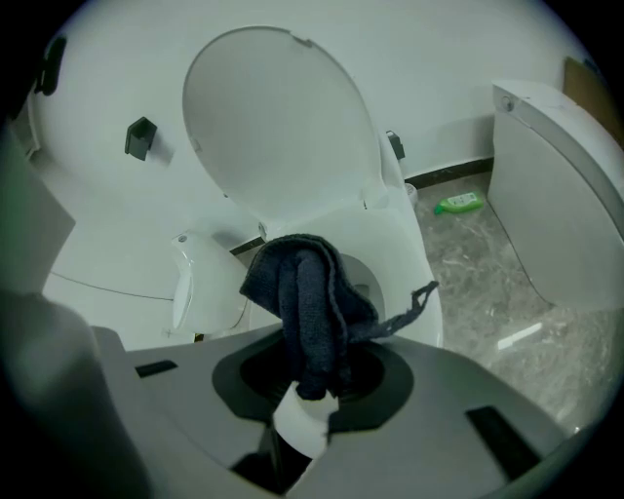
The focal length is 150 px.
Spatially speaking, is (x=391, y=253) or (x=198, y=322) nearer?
(x=391, y=253)

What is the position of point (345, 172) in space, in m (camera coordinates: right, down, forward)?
(0.061, -0.153, 0.267)

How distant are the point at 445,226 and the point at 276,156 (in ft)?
2.299

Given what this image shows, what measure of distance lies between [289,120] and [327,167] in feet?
0.364

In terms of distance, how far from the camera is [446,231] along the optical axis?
20.01 inches

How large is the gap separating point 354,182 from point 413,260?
7.41 inches

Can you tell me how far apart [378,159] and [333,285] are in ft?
0.863

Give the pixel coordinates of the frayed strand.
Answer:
(414, 305)

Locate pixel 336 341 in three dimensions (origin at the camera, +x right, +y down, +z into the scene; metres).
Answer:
(0.012, 0.049, 0.072)

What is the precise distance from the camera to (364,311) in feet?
0.274

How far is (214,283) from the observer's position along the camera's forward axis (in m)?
0.811

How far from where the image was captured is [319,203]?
329mm

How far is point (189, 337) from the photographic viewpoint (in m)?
1.116

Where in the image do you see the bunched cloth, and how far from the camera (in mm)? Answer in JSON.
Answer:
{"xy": [307, 303], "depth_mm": 76}

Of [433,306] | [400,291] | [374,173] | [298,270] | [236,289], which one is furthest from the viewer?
[236,289]

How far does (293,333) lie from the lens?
0.076m

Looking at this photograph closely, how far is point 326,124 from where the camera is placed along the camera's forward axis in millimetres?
203

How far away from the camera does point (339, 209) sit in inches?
11.78

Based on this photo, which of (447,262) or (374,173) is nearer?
(374,173)
